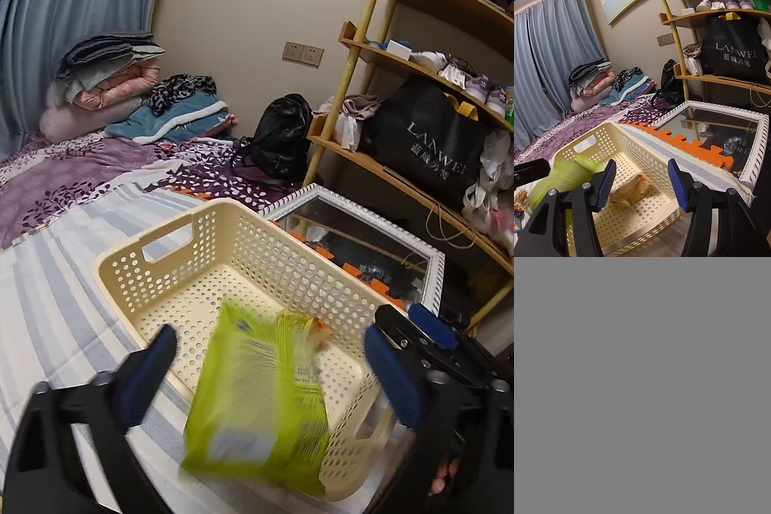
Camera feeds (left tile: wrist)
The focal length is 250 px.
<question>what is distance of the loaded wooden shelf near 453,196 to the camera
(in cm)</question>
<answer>Maybe 48.3 centimeters.</answer>
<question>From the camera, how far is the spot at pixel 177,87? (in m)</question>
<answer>It's about 0.932 meters away.</answer>
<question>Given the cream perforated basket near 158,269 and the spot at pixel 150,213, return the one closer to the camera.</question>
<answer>The cream perforated basket near 158,269 is nearer the lens.</answer>
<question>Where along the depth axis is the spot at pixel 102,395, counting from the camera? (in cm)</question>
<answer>Its depth is about 5.9 centimeters.</answer>
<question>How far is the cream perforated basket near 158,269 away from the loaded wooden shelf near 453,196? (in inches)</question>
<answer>About 26.7 inches apart.</answer>
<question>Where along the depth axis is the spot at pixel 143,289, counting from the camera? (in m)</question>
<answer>Depth: 0.268 meters.</answer>
